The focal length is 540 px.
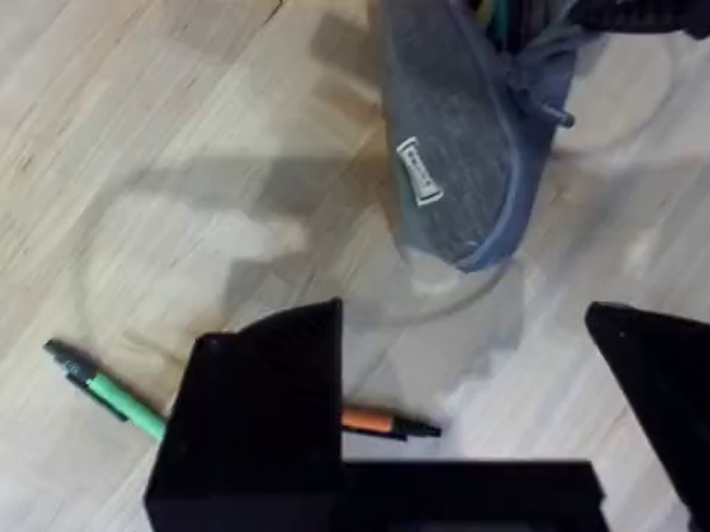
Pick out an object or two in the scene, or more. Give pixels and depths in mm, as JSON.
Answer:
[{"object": "bag", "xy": [451, 148], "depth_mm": 281}, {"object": "orange pen", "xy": [385, 423], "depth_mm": 336}]

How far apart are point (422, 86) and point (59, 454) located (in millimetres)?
298

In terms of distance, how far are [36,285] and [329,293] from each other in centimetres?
17.1

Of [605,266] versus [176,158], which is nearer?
[176,158]

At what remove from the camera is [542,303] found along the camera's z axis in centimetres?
35.8

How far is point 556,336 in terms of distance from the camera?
1.184 ft

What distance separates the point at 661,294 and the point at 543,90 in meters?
0.182

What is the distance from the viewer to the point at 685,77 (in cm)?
36.8

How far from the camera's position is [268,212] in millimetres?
328

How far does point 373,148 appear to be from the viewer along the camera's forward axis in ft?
1.104

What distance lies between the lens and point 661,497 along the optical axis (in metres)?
0.378

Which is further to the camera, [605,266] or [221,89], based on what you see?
[605,266]

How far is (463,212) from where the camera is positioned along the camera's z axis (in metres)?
0.287

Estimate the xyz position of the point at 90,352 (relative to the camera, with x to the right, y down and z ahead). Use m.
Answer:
(-0.156, 0.051, 0.315)

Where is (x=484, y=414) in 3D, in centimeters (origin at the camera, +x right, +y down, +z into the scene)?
(8.5, 9.8, 35.5)

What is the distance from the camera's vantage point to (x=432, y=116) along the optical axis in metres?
0.287

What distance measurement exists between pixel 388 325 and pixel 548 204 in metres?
0.132

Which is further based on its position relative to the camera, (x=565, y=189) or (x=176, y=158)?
(x=565, y=189)
